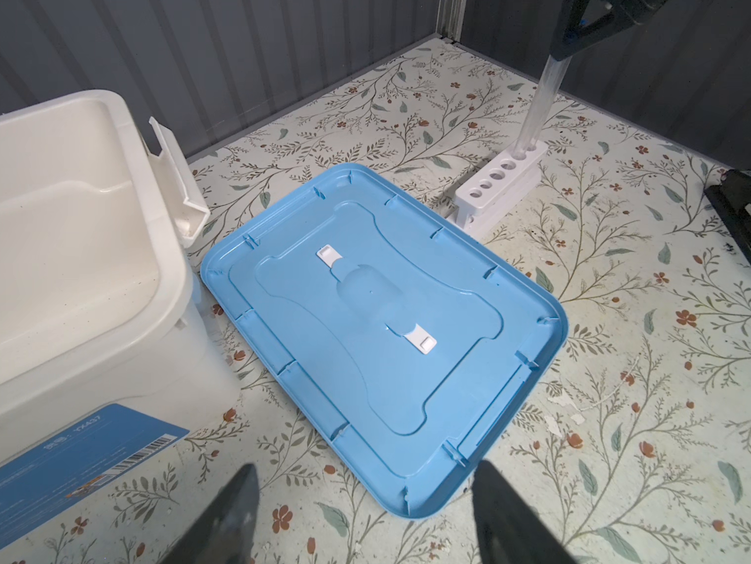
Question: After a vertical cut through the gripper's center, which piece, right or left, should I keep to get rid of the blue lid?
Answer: Left

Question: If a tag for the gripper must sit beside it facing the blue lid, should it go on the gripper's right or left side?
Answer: Right

